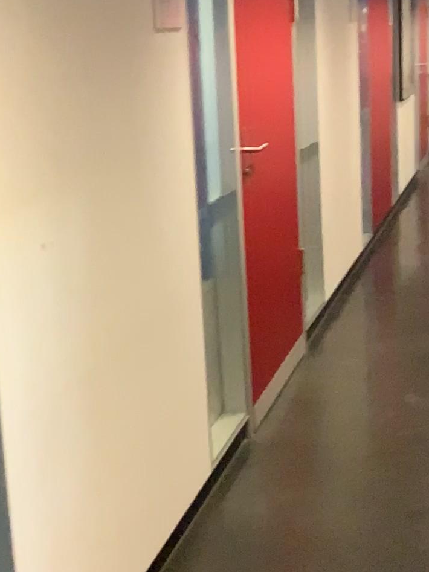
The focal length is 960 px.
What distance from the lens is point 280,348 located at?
4.04 metres

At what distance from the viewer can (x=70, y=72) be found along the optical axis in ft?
6.86

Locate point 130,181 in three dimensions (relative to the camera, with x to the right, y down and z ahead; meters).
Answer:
(-0.22, -0.27, 2.45)

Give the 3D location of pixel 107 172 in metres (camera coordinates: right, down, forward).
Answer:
(-0.26, -0.27, 2.30)

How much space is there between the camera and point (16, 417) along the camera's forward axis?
1.92m

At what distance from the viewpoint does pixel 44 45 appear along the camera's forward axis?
6.44 ft

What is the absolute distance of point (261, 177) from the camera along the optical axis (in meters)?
3.77

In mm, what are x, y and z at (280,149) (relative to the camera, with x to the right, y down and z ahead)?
(269, -563, 3968)

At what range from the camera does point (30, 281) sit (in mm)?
1949

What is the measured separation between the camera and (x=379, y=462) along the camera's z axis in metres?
3.37

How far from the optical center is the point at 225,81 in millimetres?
3404

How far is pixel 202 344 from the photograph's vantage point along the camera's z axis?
305 cm
